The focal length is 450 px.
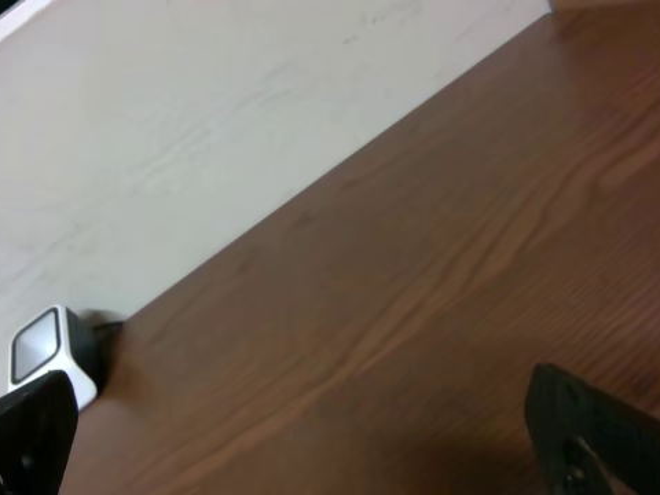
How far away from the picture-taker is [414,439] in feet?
0.866

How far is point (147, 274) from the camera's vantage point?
59.4 centimetres

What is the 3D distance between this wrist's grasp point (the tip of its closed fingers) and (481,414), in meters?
0.194

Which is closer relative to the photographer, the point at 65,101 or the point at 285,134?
the point at 65,101

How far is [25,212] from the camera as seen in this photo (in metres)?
0.515

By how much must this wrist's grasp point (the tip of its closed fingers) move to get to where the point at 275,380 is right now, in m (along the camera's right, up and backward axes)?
(-0.037, -0.074, -0.267)

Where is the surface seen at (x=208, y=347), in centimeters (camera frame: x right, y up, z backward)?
(-12.5, -10.2, -44.9)

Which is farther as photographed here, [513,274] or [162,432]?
[162,432]

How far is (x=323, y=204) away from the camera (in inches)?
21.83

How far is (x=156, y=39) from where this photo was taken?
49.5cm

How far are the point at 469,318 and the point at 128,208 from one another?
0.438 m

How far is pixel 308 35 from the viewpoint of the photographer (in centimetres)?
54.8

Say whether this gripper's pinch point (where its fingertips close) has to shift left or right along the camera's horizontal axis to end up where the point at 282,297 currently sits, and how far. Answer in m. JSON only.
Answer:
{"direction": "left", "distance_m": 0.041}

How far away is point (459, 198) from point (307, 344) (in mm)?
192

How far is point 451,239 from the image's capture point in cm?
38.1

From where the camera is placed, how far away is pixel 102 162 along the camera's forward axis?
1.717 feet

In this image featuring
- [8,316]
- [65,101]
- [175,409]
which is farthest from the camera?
[8,316]

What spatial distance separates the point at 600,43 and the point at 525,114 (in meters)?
0.128

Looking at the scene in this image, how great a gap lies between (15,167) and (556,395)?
1.943 ft

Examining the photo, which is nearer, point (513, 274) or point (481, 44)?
point (513, 274)

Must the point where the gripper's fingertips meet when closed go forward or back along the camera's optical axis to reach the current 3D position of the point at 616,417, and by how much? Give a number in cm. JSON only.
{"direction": "back", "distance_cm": 2.1}

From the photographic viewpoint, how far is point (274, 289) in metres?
0.467

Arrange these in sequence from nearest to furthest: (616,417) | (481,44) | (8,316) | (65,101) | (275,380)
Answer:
1. (616,417)
2. (275,380)
3. (65,101)
4. (8,316)
5. (481,44)

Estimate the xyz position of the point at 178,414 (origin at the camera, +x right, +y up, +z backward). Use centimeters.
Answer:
(-13.8, -15.1, -39.3)

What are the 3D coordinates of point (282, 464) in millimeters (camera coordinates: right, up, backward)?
(-32, -145, -297)

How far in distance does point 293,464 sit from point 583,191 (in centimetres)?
28.5

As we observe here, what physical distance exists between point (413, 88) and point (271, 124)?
7.94 inches
